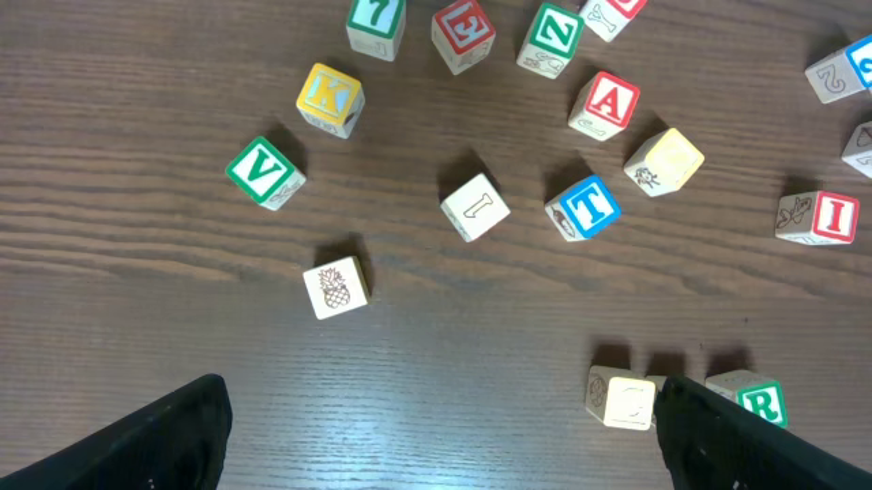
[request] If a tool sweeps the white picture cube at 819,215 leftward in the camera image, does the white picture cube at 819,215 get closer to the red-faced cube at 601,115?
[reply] yes
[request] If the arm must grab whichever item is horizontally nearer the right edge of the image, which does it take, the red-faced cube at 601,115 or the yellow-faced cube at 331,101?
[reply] the red-faced cube
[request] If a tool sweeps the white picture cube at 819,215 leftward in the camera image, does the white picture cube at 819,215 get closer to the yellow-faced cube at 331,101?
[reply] yes
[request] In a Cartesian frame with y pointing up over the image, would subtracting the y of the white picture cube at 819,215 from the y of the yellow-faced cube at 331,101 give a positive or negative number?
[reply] positive
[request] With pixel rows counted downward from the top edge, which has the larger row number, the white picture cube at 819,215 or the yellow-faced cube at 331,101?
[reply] the white picture cube
